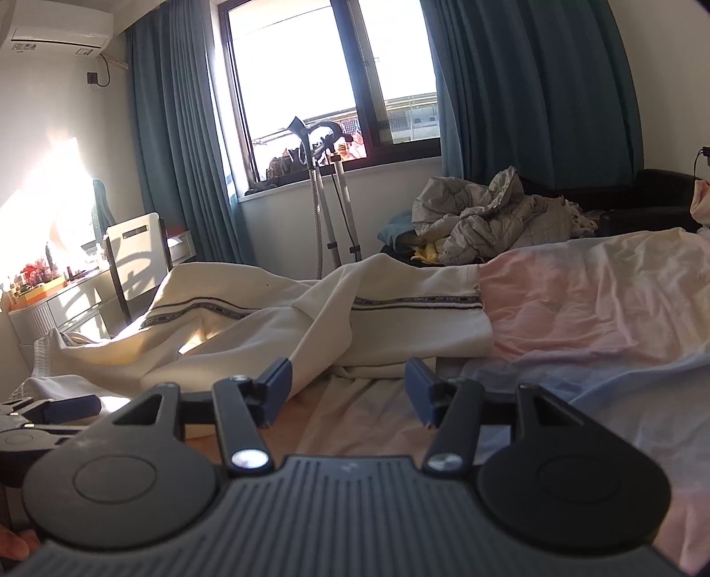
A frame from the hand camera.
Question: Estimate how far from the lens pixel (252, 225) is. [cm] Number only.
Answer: 190.9

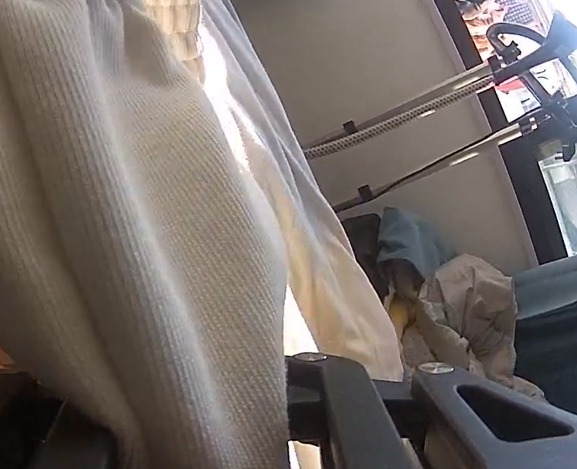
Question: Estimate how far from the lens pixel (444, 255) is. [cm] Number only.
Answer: 151.0

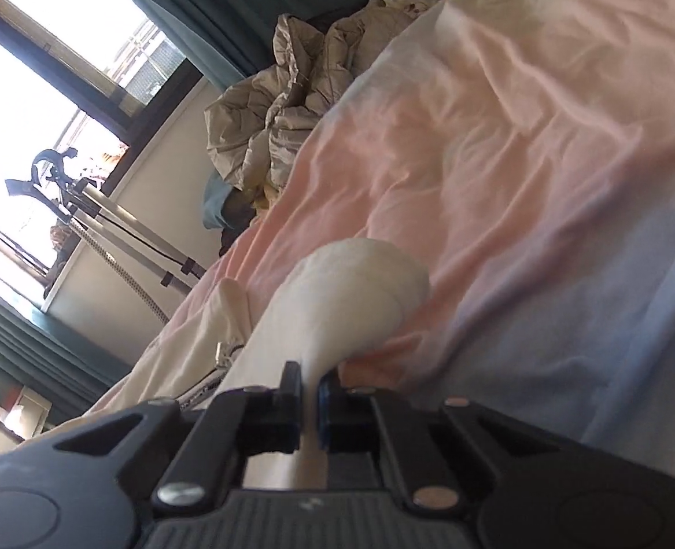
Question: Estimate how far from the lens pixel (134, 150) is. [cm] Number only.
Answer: 146.1

